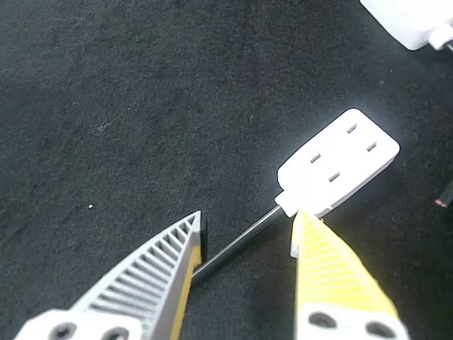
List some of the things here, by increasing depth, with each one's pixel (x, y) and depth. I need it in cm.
1. white plastic object: [352, 150]; 14.3 cm
2. black stick: [204, 270]; 15.8 cm
3. white plastic object: [415, 24]; 16.3 cm

